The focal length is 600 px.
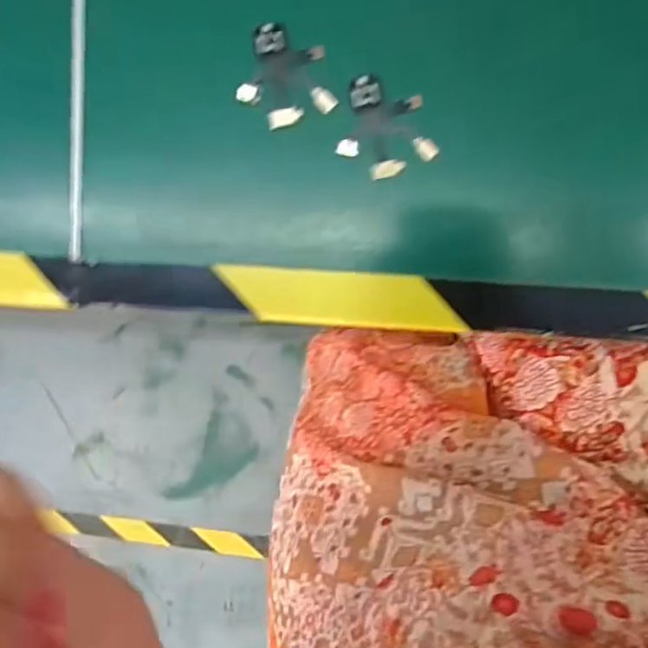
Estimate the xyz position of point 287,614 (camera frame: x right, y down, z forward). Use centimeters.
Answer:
(-2.5, 19.5, 40.1)

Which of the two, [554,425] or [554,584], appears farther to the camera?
[554,425]

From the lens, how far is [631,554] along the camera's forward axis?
312mm

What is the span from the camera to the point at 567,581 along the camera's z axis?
304 millimetres

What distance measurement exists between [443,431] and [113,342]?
817 mm

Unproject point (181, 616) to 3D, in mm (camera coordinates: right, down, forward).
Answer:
(-259, 532, 1087)

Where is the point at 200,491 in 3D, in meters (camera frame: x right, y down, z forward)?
(-0.216, 0.293, 1.044)

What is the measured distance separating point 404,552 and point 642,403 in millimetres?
167

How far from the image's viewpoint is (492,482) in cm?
37.6

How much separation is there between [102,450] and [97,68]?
96.5 centimetres

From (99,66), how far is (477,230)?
26.2cm

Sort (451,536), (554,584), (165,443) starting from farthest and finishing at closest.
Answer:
(165,443) → (451,536) → (554,584)

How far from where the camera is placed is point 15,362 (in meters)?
1.14

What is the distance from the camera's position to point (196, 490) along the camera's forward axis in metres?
1.05

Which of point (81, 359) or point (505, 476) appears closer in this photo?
point (505, 476)

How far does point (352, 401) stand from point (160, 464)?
2.422 feet

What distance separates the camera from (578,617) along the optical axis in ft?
0.94

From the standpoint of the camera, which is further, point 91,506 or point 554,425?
point 91,506

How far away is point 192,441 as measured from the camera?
1.04 m

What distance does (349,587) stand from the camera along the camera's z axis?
0.36 metres

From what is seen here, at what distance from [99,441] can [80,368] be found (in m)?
0.14

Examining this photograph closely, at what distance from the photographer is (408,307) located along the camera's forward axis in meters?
0.21

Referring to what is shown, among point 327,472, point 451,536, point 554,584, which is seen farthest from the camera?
point 327,472
